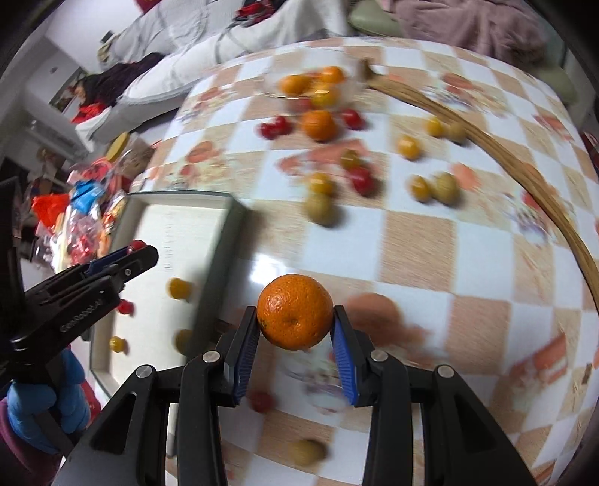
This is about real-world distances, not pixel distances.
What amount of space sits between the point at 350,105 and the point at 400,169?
0.365ft

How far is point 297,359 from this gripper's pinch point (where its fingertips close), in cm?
6.9

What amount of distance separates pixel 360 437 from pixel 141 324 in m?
0.27

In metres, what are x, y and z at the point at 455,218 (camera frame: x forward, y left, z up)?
(0.163, -0.141, 0.032)

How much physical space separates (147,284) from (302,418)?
235 mm

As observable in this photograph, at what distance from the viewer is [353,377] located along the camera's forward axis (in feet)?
0.23

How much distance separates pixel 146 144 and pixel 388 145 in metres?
0.73

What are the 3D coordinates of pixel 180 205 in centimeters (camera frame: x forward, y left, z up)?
(26.2, 14.4, 6.4)

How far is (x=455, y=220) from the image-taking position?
16.3 centimetres

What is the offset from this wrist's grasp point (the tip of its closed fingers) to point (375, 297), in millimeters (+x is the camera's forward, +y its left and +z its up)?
(41, -63, 3)

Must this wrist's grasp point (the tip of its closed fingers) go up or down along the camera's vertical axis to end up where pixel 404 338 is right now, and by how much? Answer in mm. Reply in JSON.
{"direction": "down", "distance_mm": 28}

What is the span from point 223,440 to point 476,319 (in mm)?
262

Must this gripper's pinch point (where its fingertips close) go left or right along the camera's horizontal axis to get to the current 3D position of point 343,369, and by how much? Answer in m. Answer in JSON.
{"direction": "right", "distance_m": 0.019}

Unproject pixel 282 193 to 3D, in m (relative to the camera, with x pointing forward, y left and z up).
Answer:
(0.222, 0.011, 0.062)

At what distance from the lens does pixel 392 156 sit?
196 millimetres

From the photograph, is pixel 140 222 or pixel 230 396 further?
pixel 140 222

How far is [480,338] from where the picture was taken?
0.432 feet

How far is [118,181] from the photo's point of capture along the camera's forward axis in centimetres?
63.8

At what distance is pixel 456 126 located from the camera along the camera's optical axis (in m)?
0.16

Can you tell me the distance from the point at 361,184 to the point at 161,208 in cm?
25.8

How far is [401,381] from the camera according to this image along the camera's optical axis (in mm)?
62

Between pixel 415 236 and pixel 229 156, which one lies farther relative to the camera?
pixel 229 156

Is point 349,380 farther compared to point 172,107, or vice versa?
point 172,107

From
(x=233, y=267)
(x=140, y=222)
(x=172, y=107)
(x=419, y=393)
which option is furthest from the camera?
(x=172, y=107)

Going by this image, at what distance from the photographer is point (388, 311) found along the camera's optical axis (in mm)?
165

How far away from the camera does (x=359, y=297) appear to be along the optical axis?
17.5 cm

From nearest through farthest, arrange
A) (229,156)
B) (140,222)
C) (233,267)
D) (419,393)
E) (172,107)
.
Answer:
1. (419,393)
2. (233,267)
3. (229,156)
4. (140,222)
5. (172,107)
